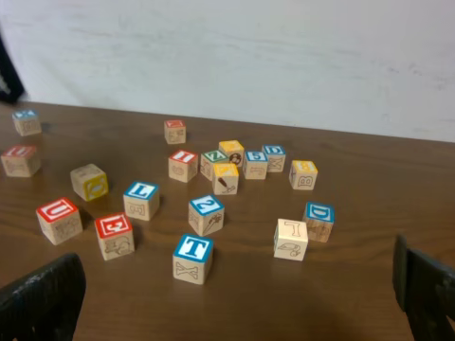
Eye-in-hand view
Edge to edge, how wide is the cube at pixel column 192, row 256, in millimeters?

35 mm

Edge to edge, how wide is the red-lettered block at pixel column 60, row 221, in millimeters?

36 mm

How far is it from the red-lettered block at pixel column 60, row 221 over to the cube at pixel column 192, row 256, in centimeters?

14 cm

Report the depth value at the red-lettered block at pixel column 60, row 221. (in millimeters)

298 mm

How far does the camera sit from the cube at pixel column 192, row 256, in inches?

11 in

